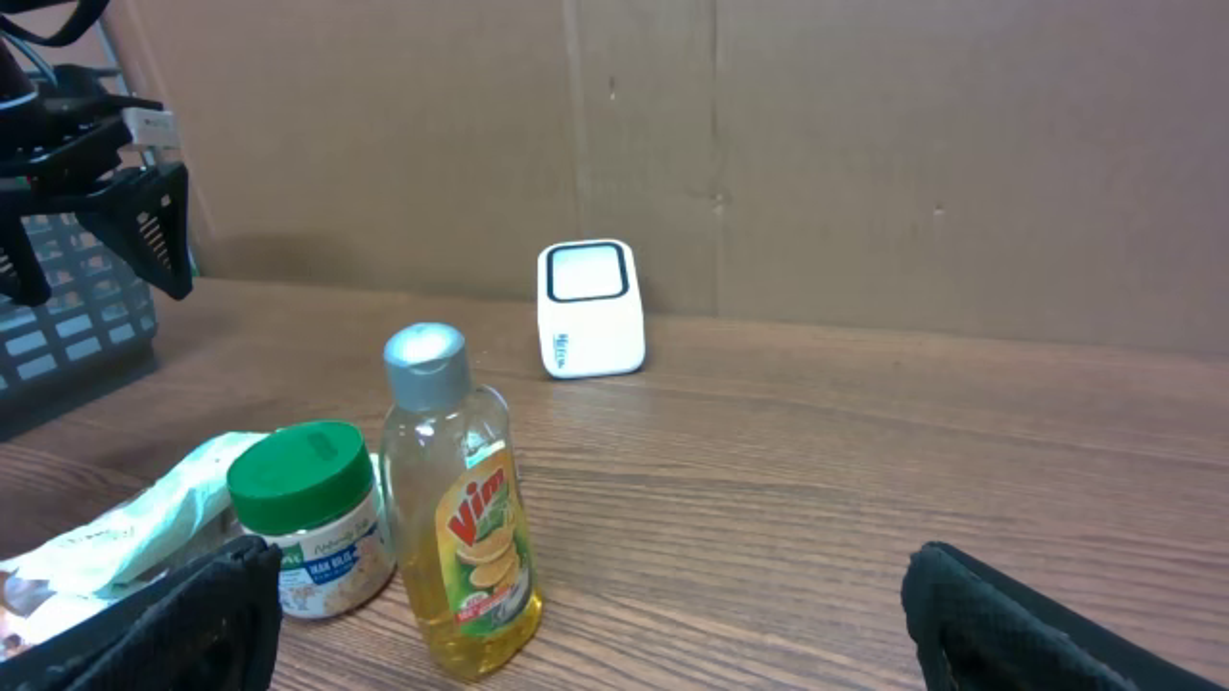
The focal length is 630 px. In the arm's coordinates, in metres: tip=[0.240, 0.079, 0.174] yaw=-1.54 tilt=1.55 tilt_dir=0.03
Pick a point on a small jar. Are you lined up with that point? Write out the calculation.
Small jar: pixel (300, 478)
Where the gripper would land if lowered vertically: below the image
Gap right in the image: about -0.158 m
Gap up in the image: about 0.169 m
Image right, in the arm's axes = (cos(yaw), sin(yaw)) = (cos(-1.54), sin(-1.54)) = (0.031, -1.000)
Image up, in the arm's axes = (-sin(yaw), cos(yaw)) = (1.000, 0.031)
Move = gap right * image right + gap up * image up = -0.158 * (0.031, -1.000) + 0.169 * (1.000, 0.031) = (0.164, 0.163) m
Goal = tip + move = (0.240, 0.079) + (0.164, 0.163) = (0.404, 0.242) m
Distance to move = sqrt(0.164^2 + 0.163^2) = 0.231 m
Lined up (within 0.02 m)? 0.231 >= 0.02, so no
